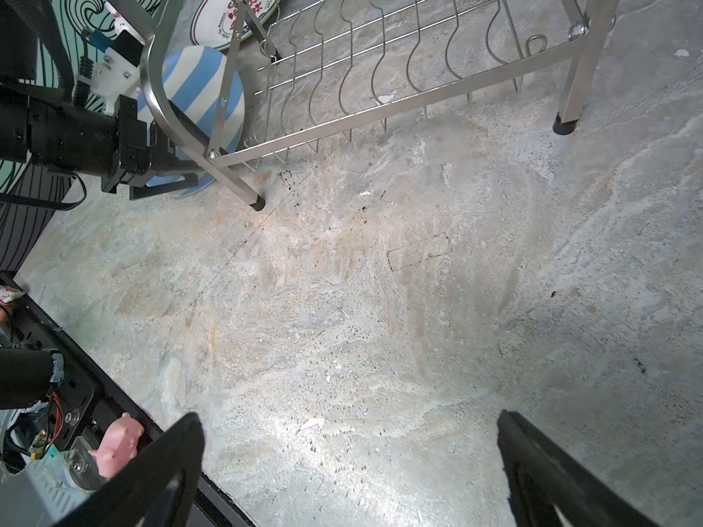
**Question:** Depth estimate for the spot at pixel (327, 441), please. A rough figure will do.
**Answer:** 24 centimeters.

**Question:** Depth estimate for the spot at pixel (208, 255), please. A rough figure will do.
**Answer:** 35 centimeters.

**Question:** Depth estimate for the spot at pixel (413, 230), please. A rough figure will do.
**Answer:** 27 centimeters.

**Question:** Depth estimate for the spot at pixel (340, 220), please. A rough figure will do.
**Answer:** 30 centimeters.

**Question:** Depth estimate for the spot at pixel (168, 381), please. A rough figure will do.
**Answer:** 32 centimeters.

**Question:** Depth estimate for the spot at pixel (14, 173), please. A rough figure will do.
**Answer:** 51 centimeters.

